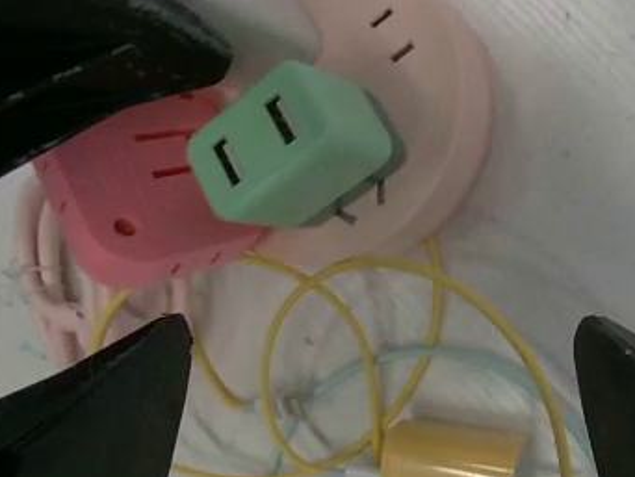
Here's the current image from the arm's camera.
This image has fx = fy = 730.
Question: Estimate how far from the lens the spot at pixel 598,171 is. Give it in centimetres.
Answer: 22.1 cm

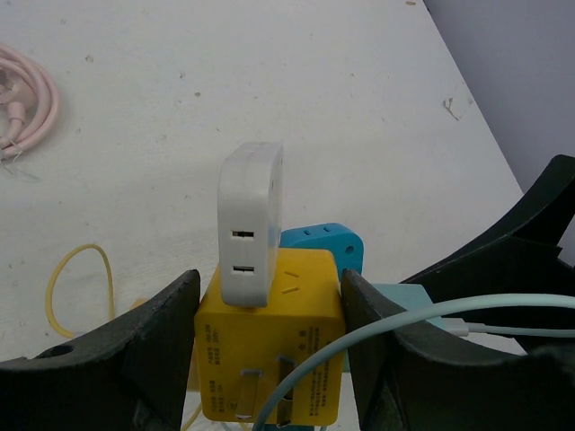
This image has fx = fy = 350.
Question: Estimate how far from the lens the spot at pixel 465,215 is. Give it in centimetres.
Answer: 53.0 cm

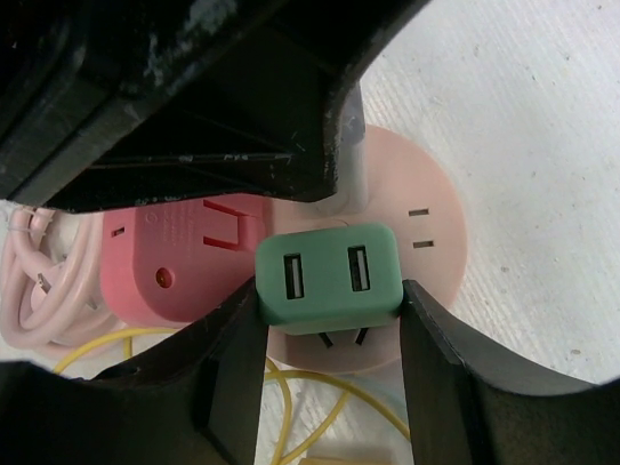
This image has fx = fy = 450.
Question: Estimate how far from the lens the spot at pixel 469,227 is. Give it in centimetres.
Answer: 19.4 cm

